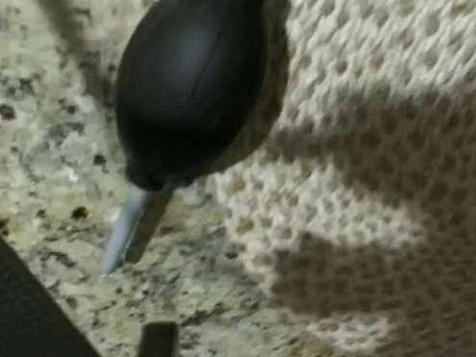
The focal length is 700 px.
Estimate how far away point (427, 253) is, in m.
0.398
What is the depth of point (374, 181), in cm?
35.4
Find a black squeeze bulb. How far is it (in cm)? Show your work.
Location: (193, 65)
Endpoints: (117, 91), (233, 141)
Size in pixels = √((233 - 117)² + (141 - 91)²) = 126 px
Actual size ≈ 4.6 cm
Distance = focal length · actual size / size in pixels = 700 · 4.6 / 126 = 25.6 cm
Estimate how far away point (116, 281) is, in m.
0.360
